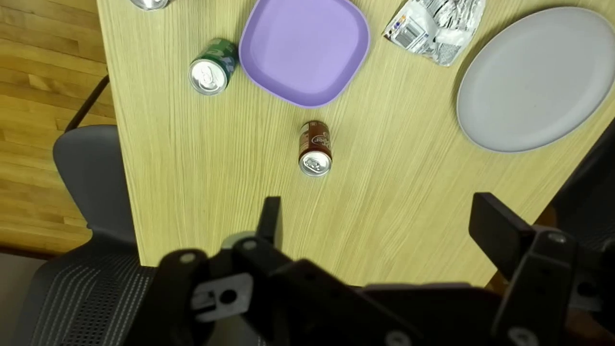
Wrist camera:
> Does the purple plate at (305, 48) or the green Sprite can at (212, 67) sit farther from the camera? Answer in a sentence.
The purple plate is deeper.
> How wide does the hand have to open to take the dark red Dr Pepper can at (314, 144)? Give it in millimetres. Answer in a sentence.
It measures about 53 millimeters.
> Please give distance of the green Sprite can at (212, 67) from the dark red Dr Pepper can at (314, 144). Give it in millimetres. Tell me briefly.
~198 millimeters
> Q: distance between the grey oval plate at (537, 79) and the purple plate at (305, 48)? Give it in millimetres. Tell me briefly.
Around 390 millimeters.
